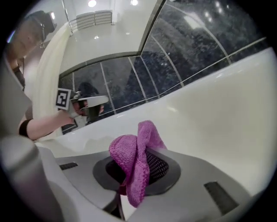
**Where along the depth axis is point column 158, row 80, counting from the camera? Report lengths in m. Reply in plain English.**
From the lens, point column 158, row 80 is about 0.424m away.

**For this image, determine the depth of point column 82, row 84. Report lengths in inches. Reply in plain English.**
The estimated depth of point column 82, row 84 from the camera is 13.5in.

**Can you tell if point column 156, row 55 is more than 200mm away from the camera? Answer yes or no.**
yes

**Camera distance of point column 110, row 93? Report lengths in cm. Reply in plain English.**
In this image, the depth of point column 110, row 93 is roughly 39.4cm.

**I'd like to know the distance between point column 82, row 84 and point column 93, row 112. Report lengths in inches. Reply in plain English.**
The distance separating point column 82, row 84 and point column 93, row 112 is roughly 11.8in.

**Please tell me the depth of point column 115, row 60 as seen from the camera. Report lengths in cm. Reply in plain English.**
The z-distance from the camera to point column 115, row 60 is 41.8cm.

